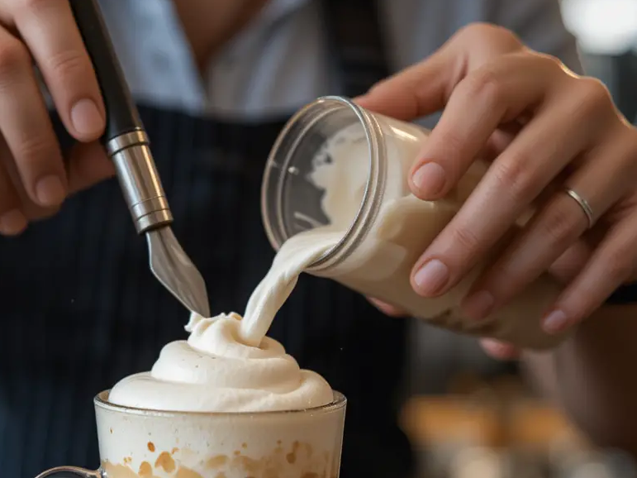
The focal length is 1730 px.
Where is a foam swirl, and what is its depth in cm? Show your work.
Pixel: (223, 374)
Edges: (120, 381), (330, 386)
Size in pixels = sqrt((330 - 120)^2 + (386 - 381)^2) = 210 px
Physical size: about 7.4 cm
Distance = focal length * physical size / size in pixels = 1730 * 7.4 / 210 = 61.0 cm
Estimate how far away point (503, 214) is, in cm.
64.1
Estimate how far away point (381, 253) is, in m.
0.65
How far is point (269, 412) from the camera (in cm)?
58.7
